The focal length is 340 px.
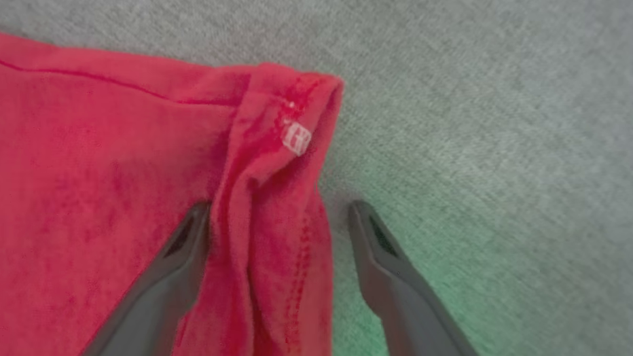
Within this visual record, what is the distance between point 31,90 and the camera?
78 mm

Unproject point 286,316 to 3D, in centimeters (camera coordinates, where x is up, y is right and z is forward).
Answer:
(-3.6, -0.8, 9.0)

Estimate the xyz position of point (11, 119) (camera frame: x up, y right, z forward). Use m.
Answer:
(0.015, -0.082, 0.078)

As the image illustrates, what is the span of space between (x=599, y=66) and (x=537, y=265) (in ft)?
0.22

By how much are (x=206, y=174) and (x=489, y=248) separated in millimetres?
86

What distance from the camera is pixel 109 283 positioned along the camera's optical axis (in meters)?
0.09

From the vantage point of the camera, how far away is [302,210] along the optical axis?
0.288 feet

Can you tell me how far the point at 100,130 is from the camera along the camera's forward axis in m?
0.08

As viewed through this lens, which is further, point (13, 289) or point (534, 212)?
point (534, 212)

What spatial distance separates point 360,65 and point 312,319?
72 mm

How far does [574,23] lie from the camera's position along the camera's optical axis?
11.3 cm

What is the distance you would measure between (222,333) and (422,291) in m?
0.05

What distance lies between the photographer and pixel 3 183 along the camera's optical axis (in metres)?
0.08

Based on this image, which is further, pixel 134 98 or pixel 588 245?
pixel 588 245

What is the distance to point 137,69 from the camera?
0.08 metres

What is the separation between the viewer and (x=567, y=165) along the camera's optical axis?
0.371 ft

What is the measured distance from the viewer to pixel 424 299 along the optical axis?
7.3cm

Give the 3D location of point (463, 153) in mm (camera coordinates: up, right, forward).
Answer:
(7, 43, 105)

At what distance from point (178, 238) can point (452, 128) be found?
83 mm

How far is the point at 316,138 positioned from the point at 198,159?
0.03 meters

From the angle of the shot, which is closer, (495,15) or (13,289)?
(13,289)
